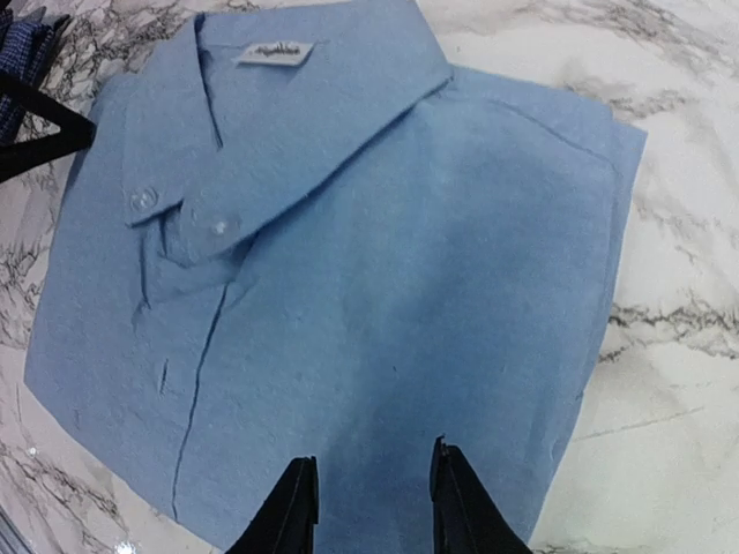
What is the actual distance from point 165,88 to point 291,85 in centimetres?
6.8

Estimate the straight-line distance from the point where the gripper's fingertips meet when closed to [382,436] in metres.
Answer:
0.023

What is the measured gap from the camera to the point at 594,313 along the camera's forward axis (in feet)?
0.355

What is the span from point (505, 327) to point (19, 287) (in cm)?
31.1

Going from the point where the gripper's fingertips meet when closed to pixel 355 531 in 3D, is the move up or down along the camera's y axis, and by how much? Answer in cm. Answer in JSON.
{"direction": "down", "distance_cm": 3.2}

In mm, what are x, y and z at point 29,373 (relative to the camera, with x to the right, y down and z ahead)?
(-192, 58, 171)

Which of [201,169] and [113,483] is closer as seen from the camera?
[201,169]

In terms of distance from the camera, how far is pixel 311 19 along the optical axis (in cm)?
15.6

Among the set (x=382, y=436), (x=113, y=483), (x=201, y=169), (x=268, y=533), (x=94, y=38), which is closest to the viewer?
(x=268, y=533)

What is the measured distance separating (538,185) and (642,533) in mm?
149

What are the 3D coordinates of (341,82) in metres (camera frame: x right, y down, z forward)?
(-0.007, -0.071, 0.137)

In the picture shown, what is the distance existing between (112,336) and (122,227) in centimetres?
4.7

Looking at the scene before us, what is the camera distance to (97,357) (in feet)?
0.476

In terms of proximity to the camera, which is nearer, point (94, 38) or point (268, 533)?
point (268, 533)

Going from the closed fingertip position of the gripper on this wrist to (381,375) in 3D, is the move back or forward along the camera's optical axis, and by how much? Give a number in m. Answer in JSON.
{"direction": "forward", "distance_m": 0.025}

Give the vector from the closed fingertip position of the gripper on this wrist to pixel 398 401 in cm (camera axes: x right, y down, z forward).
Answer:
(1.1, -1.3, 2.3)

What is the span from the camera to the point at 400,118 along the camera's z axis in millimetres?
128

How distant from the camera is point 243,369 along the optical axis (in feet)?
0.412

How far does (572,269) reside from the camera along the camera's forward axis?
0.111 m

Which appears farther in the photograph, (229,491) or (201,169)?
(201,169)

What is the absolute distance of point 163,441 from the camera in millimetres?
128

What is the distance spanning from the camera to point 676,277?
126mm

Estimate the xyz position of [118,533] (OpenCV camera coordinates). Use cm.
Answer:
(-14.1, 15.2, 16.8)

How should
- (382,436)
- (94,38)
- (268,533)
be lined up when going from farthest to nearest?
1. (94,38)
2. (382,436)
3. (268,533)

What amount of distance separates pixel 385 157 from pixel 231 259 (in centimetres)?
6.4

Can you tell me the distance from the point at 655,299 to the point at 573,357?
58mm

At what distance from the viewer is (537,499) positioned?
101 mm
